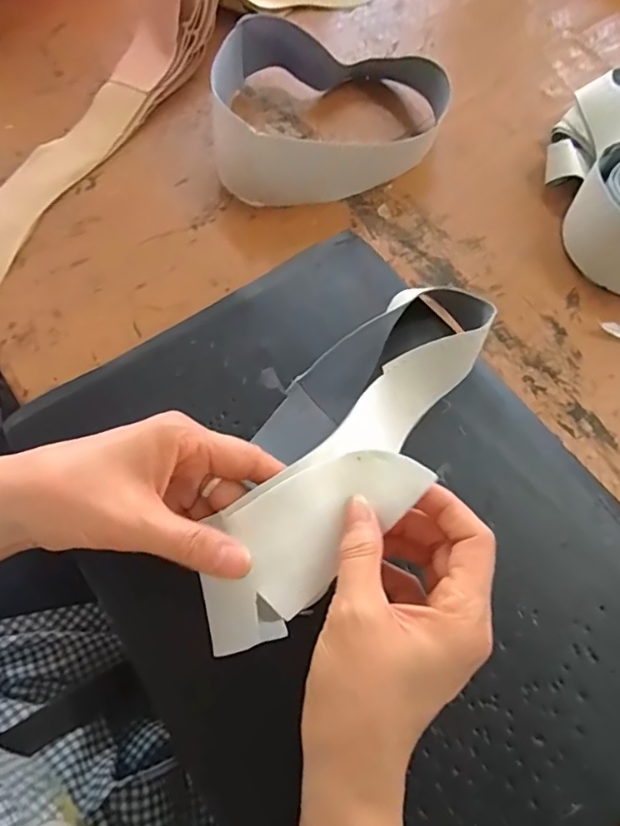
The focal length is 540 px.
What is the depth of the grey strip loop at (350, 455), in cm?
32.9
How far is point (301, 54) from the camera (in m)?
0.47
